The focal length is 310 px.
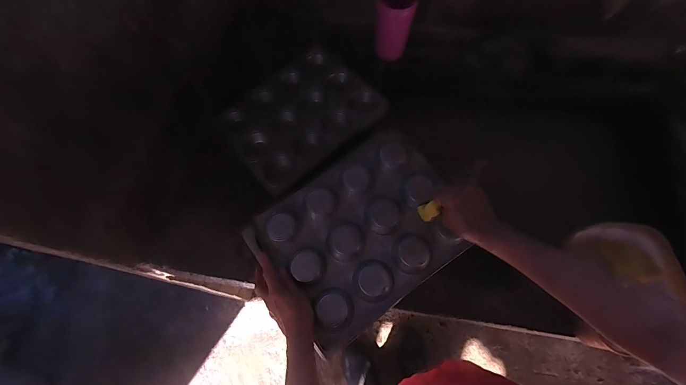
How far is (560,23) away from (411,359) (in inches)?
44.76

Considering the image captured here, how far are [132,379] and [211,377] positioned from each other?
0.319 m

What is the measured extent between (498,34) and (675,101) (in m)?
0.430

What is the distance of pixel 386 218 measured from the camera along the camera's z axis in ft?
1.722

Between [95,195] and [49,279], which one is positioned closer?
[95,195]

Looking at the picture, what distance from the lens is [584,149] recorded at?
748mm

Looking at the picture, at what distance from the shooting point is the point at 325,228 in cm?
51.9

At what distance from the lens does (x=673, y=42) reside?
713mm

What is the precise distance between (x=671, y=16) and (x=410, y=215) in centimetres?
74.9

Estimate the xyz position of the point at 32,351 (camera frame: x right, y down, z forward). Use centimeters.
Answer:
(-120.6, 62.0, 120.2)

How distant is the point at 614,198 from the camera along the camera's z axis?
0.727m

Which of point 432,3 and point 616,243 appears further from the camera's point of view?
point 432,3

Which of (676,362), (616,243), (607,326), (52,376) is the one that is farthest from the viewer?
(52,376)

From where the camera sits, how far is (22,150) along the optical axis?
1.185 ft

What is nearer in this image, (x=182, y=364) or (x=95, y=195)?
(x=95, y=195)

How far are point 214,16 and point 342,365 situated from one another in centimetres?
116.4

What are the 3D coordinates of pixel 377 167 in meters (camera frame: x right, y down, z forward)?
(0.061, -0.045, 0.547)

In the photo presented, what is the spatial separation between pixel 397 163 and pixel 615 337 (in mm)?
357

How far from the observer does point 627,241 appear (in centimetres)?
52.7

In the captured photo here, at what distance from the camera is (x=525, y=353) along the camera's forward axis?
115.7 centimetres

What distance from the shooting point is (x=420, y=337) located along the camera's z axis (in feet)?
3.930

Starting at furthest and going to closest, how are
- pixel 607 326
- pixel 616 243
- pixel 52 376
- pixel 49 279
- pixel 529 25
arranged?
pixel 49 279 > pixel 52 376 > pixel 529 25 > pixel 616 243 > pixel 607 326

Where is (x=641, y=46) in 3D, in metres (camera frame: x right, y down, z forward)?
(0.666, -0.326, 0.692)
